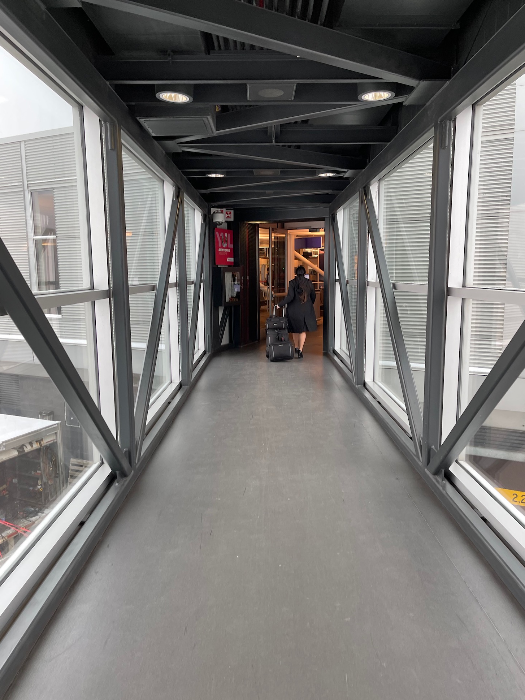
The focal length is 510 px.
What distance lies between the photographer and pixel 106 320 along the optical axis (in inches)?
140

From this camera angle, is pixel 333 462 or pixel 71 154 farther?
pixel 333 462

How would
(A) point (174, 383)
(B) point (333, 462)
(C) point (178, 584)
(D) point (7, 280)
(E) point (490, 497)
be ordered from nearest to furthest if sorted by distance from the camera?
(D) point (7, 280) → (C) point (178, 584) → (E) point (490, 497) → (B) point (333, 462) → (A) point (174, 383)

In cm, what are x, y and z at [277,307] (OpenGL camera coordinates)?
(29, 80, -952)

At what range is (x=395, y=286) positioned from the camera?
493 cm

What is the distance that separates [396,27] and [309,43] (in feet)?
2.03

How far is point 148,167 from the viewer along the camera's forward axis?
5004 mm

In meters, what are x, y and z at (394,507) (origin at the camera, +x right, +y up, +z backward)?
(0.87, -1.04, -3.33)

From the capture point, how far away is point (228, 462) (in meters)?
4.20

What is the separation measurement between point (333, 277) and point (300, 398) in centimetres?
356

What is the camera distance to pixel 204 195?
852cm

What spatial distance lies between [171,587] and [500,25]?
3224mm

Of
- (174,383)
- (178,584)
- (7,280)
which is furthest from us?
(174,383)

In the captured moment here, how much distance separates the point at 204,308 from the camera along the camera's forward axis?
9.27 m

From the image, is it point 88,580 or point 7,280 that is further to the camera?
point 88,580

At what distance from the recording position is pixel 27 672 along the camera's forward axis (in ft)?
6.39

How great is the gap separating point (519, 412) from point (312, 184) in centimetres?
526

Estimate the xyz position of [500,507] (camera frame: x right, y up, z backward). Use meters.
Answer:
(1.39, -0.92, -2.94)

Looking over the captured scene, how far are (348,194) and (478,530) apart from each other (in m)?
5.34

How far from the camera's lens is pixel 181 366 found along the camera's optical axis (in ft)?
21.8

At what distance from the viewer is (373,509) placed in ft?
10.9

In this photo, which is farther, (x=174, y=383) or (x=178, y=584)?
(x=174, y=383)

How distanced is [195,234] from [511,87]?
20.5 feet
